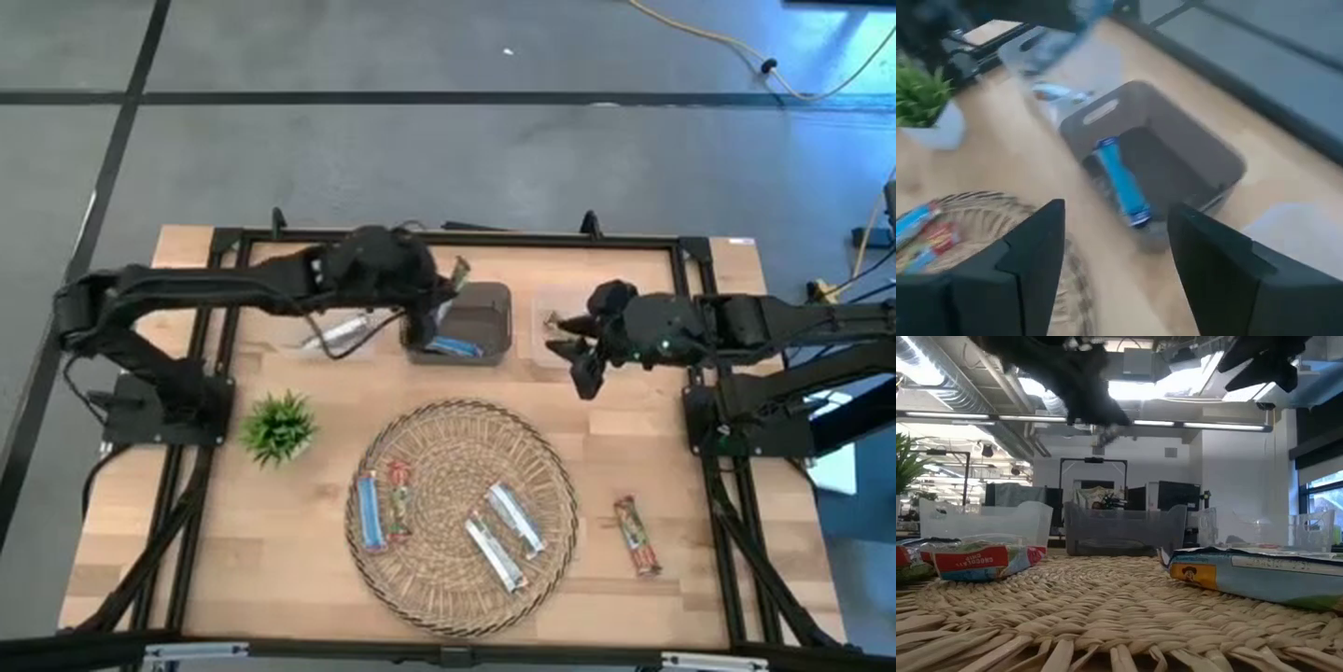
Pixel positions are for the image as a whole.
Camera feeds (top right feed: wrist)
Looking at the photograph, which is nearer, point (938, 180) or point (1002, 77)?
point (938, 180)

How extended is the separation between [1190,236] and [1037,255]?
45mm

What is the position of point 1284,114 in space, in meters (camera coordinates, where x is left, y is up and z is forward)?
(-0.228, 0.074, 0.441)

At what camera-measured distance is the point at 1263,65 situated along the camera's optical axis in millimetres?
1810

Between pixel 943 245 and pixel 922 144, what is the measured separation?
0.218 metres

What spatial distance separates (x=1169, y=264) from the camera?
352 mm

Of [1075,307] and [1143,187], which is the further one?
[1143,187]

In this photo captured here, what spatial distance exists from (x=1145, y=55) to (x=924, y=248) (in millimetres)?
486

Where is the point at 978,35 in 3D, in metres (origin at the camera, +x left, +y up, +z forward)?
(0.331, 0.312, 0.674)

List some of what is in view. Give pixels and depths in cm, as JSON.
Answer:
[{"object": "blue bar", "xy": [1120, 182], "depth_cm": 39.3}]

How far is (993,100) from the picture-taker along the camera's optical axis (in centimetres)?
55.3

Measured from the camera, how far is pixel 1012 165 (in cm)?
45.7

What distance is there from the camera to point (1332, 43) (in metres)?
1.840

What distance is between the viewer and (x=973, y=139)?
50.0 centimetres

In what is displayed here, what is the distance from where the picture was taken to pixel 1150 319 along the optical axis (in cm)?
32.0

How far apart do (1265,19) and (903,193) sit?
2286 mm

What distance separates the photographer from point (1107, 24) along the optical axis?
0.654 meters

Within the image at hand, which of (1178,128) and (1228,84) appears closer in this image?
(1178,128)
